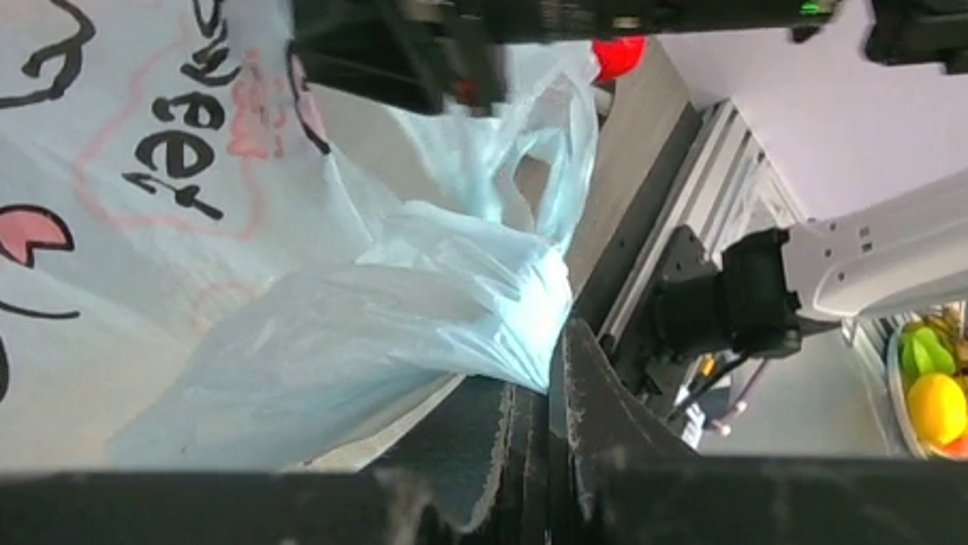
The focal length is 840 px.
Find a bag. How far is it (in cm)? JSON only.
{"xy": [154, 253], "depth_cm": 34.7}
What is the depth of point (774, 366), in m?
0.819
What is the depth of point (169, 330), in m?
0.346
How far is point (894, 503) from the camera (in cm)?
3.3
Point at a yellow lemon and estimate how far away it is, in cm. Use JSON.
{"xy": [937, 407], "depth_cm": 95.9}
